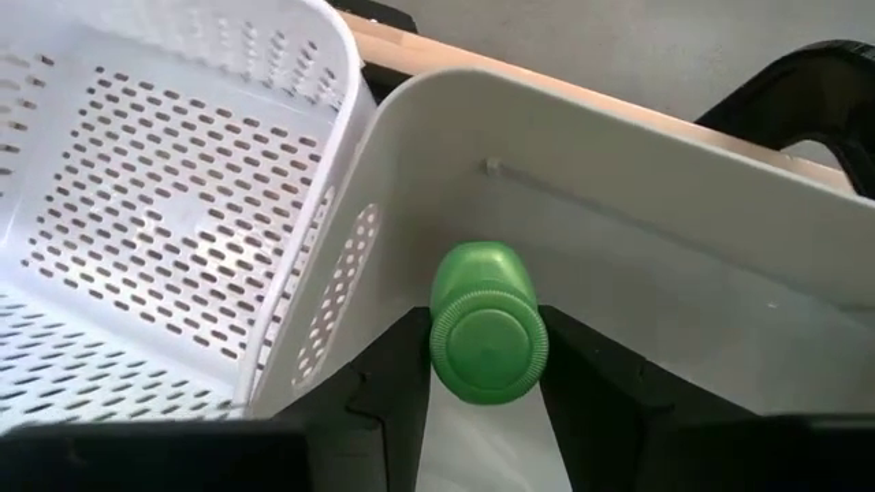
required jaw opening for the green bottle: 2.1cm.
